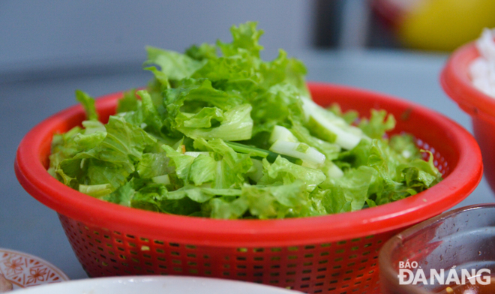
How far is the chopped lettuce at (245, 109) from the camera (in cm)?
59.1
